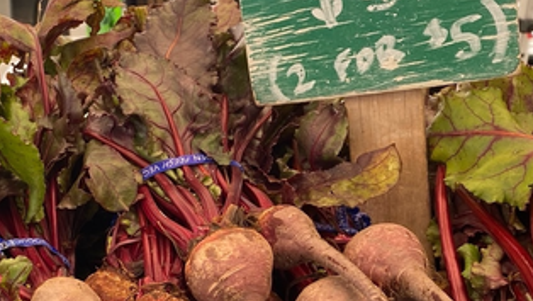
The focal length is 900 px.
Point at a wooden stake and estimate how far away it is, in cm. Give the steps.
Position in the image: (409, 145)
Endpoints: (381, 94), (426, 247)
Size in pixels = √((426 − 381)² + (247 − 94)²) = 159 px
Real size ≈ 9.5 cm
Depth = focal length × real size / size in pixels = 900 × 9.5 / 159 = 53.8 cm
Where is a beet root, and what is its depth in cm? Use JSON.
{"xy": [318, 252], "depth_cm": 46.4}
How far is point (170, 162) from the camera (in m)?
0.53
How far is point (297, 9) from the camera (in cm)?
52.3
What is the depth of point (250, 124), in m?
0.57
